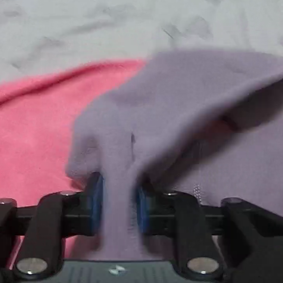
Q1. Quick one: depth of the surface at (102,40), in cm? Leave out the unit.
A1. 27.0

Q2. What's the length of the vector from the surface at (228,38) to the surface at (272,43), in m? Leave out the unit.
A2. 0.045

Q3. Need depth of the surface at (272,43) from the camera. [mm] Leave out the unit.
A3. 257

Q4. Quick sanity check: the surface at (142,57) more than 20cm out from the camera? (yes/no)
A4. yes

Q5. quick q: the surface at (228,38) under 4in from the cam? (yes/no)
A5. no

